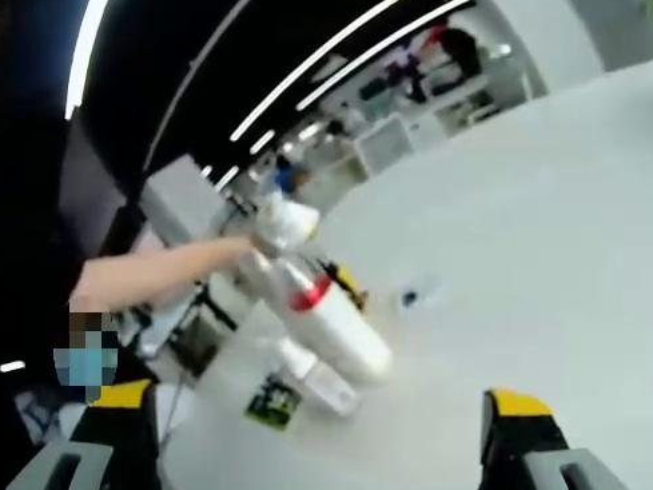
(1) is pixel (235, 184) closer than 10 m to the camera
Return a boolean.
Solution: true
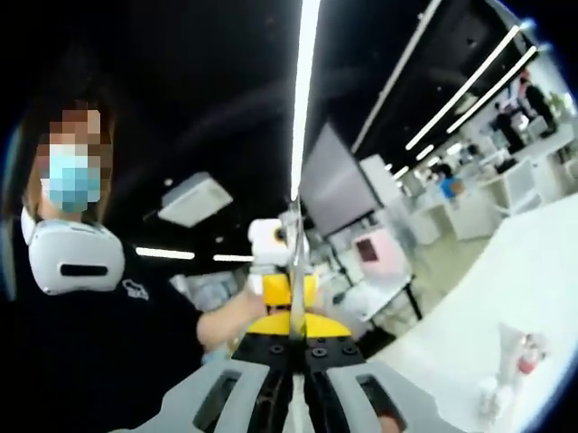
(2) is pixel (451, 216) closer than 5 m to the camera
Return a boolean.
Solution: true
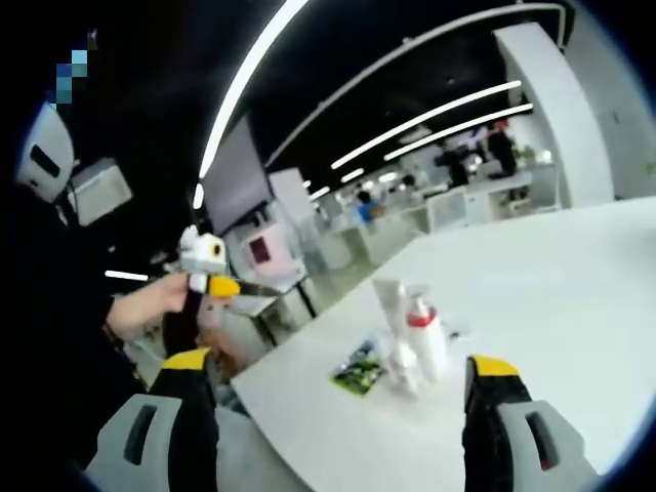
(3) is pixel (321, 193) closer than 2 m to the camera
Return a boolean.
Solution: false
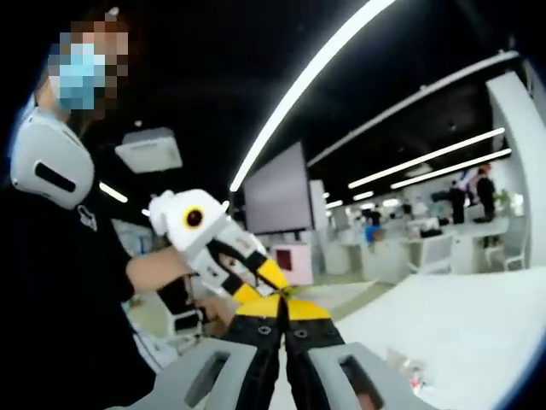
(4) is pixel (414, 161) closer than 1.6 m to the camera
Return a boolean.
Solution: false
